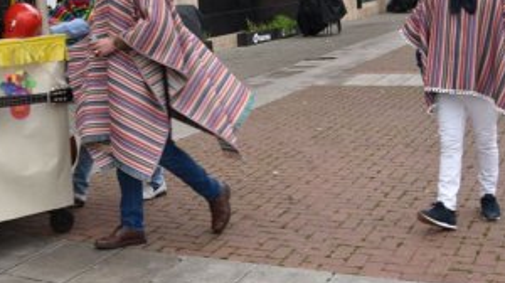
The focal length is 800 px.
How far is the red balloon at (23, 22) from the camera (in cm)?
501.6
